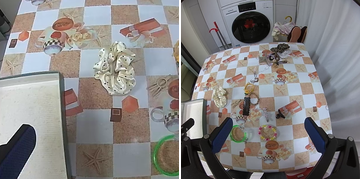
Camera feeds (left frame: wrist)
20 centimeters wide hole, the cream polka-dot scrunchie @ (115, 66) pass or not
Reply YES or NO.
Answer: YES.
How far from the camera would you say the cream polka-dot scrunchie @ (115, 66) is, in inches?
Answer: Approximately 12.7 inches.
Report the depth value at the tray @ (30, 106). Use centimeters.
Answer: Approximately 32.8 centimeters.
